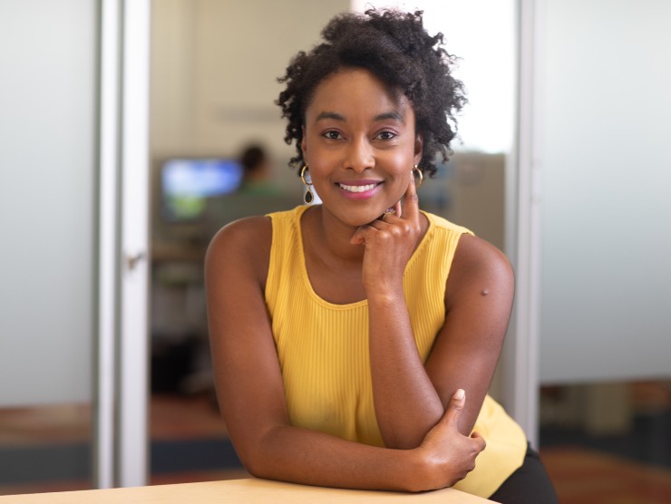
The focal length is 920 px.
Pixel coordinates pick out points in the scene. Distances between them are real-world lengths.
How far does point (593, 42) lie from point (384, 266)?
6.92 ft

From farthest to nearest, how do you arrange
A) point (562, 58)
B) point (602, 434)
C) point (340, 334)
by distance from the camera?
point (602, 434) → point (562, 58) → point (340, 334)

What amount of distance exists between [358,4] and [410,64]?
166 centimetres

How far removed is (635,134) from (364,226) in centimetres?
204

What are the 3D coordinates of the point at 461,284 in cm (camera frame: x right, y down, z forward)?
(24, 6, 177)

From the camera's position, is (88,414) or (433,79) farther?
(88,414)

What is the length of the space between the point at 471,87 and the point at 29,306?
1730 millimetres

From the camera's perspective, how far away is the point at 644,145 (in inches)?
137

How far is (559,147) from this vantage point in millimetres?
3436

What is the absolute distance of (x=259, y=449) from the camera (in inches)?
63.2

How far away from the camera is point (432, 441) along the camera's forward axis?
5.02 feet

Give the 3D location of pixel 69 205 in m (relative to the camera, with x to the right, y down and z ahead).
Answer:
(-0.84, -0.15, 2.92)

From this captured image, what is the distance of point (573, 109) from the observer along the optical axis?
3.43 metres

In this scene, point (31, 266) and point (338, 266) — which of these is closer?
point (338, 266)

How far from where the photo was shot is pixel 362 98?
66.6 inches

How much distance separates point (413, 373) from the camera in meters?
1.61

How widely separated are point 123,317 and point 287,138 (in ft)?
4.07

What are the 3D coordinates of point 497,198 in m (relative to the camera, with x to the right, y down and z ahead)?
(0.61, -0.20, 3.49)

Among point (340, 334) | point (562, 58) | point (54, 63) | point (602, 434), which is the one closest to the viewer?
point (340, 334)

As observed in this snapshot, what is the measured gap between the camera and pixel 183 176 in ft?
24.4

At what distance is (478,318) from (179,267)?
553 cm

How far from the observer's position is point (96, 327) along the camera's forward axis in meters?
2.97

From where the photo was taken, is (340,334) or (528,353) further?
(528,353)
